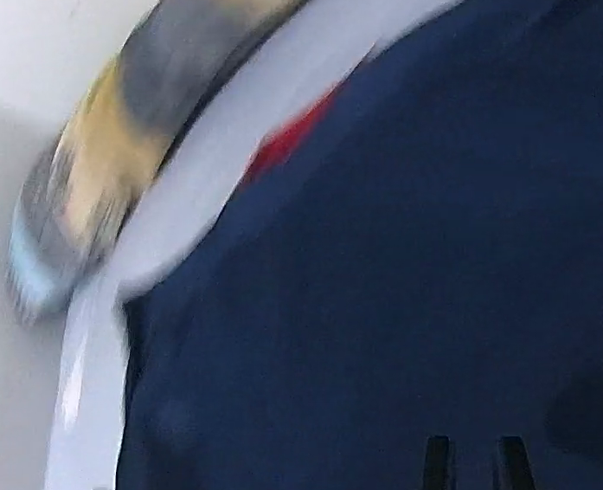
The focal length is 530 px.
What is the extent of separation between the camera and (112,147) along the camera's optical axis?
0.654 m

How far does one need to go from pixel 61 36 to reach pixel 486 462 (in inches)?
47.69

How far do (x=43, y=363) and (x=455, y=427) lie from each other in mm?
1030

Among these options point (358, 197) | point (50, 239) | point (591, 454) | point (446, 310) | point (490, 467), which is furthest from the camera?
point (50, 239)

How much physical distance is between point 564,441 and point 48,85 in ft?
4.286

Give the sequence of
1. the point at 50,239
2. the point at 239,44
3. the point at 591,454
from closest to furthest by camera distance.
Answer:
the point at 591,454, the point at 239,44, the point at 50,239

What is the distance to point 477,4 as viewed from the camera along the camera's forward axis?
237 millimetres

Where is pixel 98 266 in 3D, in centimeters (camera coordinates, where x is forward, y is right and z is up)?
(77.8, -31.8, -2.5)

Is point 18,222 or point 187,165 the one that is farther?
point 18,222

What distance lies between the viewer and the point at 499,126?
0.648ft

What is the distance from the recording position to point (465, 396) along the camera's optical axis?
0.166 meters

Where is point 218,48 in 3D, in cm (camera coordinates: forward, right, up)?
(53.4, -9.7, 20.5)

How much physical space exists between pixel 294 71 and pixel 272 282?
212mm

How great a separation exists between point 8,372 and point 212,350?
828 millimetres

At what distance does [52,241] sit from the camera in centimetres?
79.6

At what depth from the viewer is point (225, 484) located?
0.877 feet

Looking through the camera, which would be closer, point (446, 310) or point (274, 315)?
point (446, 310)

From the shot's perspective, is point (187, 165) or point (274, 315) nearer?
point (274, 315)

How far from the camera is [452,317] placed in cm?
18.0

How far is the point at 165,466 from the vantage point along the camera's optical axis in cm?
33.2

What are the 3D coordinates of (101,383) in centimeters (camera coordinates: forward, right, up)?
(56.5, -23.7, -14.7)

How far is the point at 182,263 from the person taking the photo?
424 mm

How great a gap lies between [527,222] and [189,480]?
25.0 centimetres
